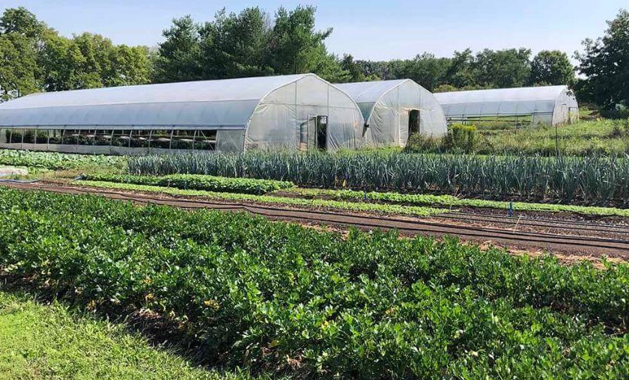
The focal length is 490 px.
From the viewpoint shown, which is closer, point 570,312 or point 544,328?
point 544,328

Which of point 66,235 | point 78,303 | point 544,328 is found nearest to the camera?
point 544,328

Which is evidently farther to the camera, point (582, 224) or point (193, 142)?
point (193, 142)

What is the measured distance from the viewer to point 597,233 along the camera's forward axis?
25.0 feet

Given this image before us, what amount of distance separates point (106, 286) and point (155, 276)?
0.55m

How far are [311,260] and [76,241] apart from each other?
99.6 inches

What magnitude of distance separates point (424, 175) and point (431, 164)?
12.6 inches

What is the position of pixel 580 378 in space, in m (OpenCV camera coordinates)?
(1.37, 0.97, 2.54)

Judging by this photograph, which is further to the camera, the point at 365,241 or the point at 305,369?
the point at 365,241

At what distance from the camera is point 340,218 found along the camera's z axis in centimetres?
888

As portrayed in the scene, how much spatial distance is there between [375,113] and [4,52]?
127ft

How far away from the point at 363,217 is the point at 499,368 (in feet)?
20.9

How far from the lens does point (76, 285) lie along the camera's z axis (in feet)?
16.0

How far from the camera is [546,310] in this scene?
3507 millimetres

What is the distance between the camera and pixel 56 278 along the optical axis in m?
5.05

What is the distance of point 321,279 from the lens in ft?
13.7

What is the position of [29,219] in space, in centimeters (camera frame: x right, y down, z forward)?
(-367, 38, 626)

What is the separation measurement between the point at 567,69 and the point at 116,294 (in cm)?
5946

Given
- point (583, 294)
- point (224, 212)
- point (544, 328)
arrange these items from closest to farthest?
point (544, 328)
point (583, 294)
point (224, 212)

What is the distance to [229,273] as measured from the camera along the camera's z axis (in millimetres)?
4268

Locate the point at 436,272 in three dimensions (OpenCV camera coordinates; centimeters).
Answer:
(120, 81, 480)

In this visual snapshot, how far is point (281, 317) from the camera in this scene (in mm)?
3515

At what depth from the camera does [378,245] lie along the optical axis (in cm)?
525
